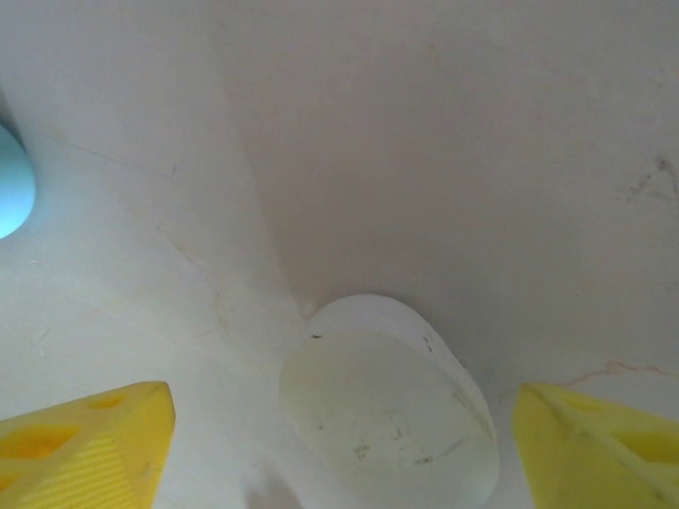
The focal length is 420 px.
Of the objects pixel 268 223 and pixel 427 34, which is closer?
pixel 427 34

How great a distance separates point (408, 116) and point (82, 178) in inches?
3.62

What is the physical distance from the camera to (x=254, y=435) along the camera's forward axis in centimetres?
13.8

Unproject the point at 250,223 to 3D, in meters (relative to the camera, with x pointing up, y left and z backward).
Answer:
(0.008, 0.023, -0.112)

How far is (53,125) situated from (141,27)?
39 mm

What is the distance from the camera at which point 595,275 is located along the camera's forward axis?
9.9 centimetres

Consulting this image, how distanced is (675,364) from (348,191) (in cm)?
9.2

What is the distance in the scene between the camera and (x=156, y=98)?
105 mm

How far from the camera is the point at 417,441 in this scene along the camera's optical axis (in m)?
0.093

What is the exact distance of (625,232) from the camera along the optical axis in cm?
9.5

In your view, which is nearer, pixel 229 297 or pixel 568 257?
pixel 568 257

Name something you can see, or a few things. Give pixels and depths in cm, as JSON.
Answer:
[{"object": "white case", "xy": [387, 408], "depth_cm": 9.2}]

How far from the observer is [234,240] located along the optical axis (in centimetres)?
11.5

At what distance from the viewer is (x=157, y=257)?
0.121 m

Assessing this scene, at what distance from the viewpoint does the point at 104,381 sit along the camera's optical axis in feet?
0.470

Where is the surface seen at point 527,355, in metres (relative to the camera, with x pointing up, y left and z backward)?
(-0.027, -0.050, -0.110)

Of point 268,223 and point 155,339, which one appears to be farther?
point 155,339

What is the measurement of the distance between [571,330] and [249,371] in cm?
9.2
